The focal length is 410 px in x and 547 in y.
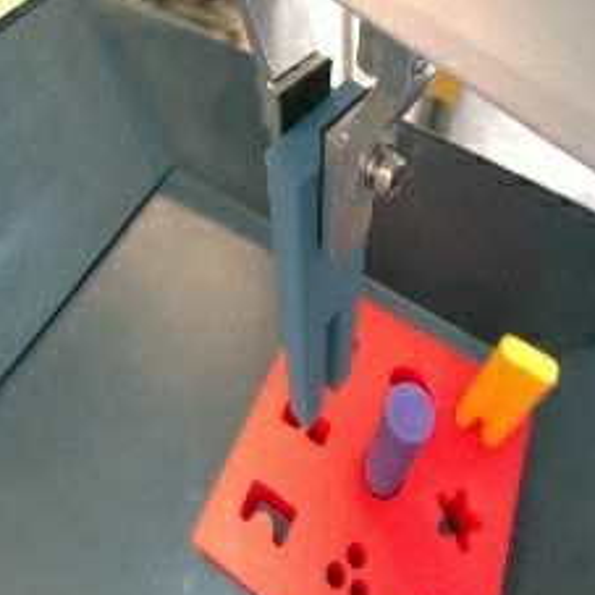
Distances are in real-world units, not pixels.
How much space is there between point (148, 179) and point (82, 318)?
0.164m

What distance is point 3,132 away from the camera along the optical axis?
44.2cm

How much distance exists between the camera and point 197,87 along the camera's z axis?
484 millimetres

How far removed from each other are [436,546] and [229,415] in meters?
0.216

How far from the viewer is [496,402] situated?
327 mm

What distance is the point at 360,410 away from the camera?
0.379 m

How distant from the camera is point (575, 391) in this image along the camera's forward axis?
39.4cm

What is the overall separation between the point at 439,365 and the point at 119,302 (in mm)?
361

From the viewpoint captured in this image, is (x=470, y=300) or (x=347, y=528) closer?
(x=347, y=528)

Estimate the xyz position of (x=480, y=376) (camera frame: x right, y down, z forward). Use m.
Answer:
(0.149, 0.048, 0.330)

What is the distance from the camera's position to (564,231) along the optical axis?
1.206ft

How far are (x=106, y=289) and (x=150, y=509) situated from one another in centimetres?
20.8

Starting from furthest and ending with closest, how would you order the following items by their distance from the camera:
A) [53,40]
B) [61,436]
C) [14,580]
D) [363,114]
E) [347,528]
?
[53,40], [61,436], [14,580], [347,528], [363,114]

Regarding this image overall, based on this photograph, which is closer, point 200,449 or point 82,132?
point 200,449

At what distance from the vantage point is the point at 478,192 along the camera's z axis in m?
0.394

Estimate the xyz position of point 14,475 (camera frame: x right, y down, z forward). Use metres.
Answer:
(-0.275, 0.130, 0.399)

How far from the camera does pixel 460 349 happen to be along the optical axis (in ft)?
1.510

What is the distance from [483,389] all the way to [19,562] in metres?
0.420

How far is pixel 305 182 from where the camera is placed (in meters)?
0.126

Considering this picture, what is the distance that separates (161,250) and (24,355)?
0.563 ft

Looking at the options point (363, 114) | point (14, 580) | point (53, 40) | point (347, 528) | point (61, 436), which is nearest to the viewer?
point (363, 114)

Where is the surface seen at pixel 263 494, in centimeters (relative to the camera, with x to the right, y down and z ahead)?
(-3.1, 13.3, 37.0)

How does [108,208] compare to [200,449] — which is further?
[108,208]
